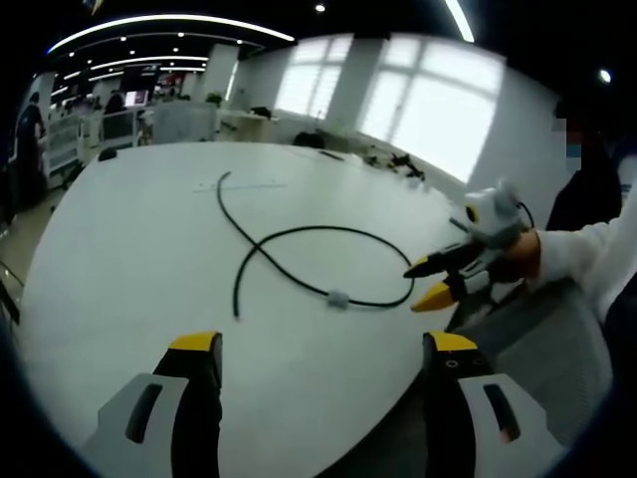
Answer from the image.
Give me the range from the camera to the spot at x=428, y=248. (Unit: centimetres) 56.3
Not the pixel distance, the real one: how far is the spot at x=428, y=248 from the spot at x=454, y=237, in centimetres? 28.3
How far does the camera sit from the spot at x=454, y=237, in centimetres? 73.2
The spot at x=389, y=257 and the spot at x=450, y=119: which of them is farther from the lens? spot at x=450, y=119
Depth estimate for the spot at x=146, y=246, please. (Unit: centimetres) 26.2
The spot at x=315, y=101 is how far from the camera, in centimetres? 304.8
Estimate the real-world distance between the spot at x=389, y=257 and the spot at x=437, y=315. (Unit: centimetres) 17.0
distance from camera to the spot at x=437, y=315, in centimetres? 33.5
